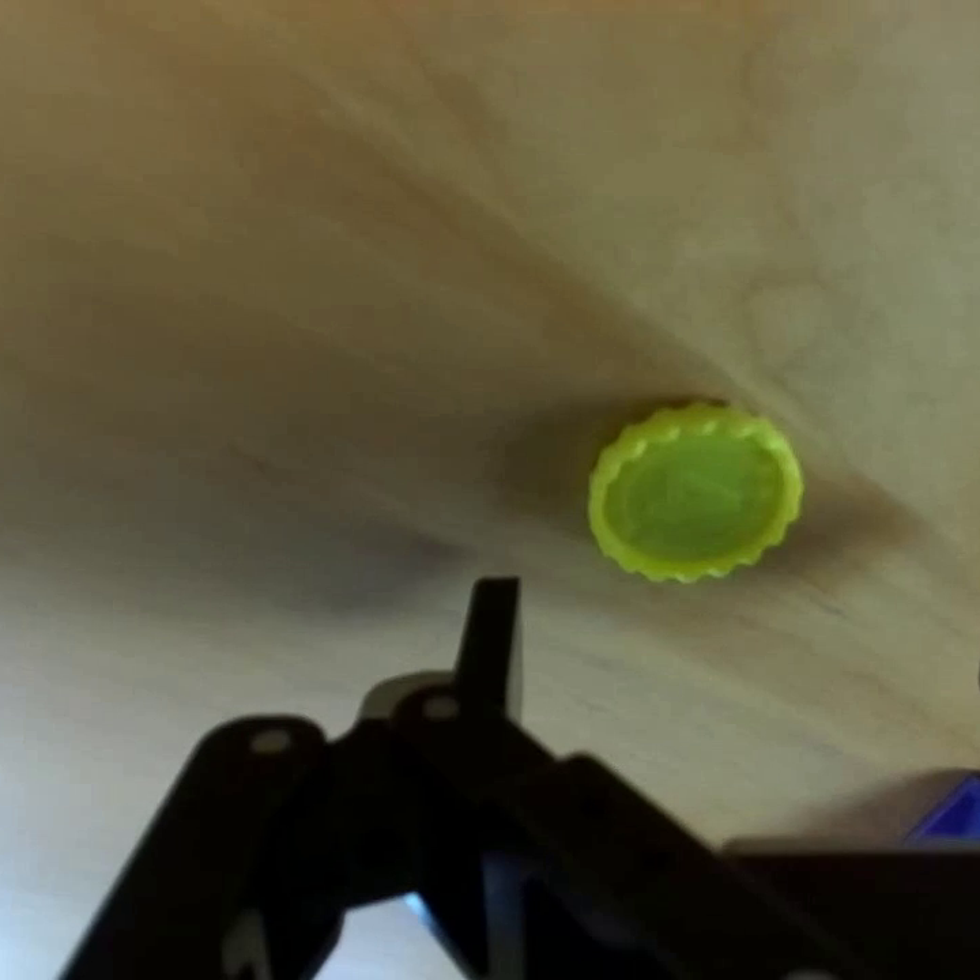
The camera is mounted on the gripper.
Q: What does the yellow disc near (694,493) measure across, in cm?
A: about 3.3 centimeters
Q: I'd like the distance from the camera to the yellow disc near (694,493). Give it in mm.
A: about 150 millimeters
